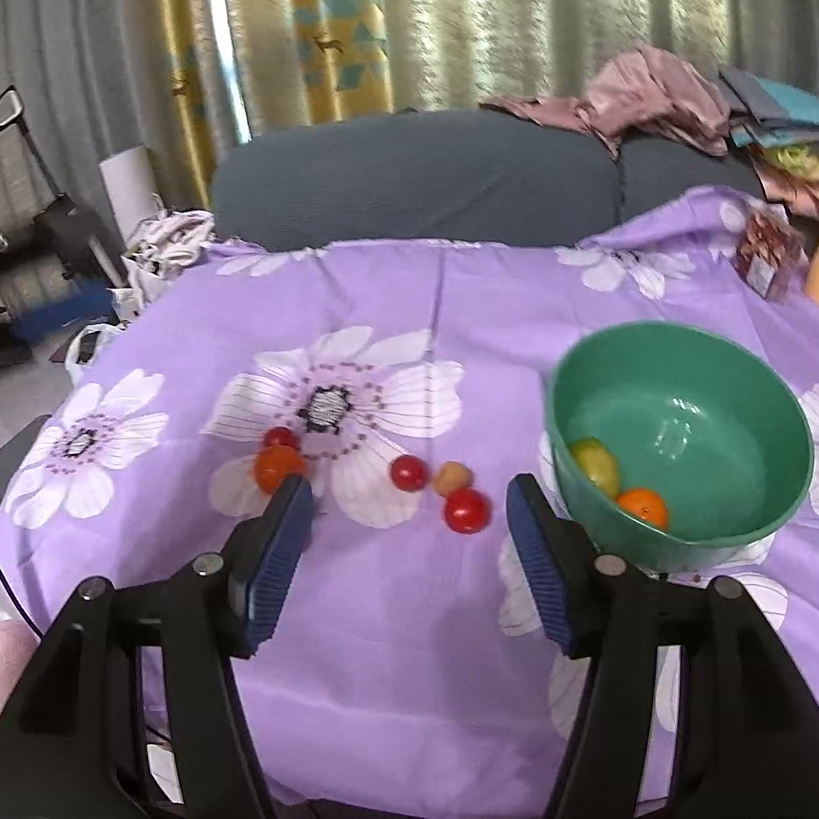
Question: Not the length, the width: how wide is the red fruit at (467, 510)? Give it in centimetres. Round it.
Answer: 3

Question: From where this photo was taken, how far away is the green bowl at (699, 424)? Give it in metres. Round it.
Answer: 0.30

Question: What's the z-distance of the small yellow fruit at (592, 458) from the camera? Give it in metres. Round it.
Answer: 0.25

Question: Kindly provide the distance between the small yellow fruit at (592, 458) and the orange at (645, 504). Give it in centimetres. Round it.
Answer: 5

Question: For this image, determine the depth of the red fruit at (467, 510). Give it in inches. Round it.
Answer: 10

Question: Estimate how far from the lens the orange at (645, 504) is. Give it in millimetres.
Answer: 225

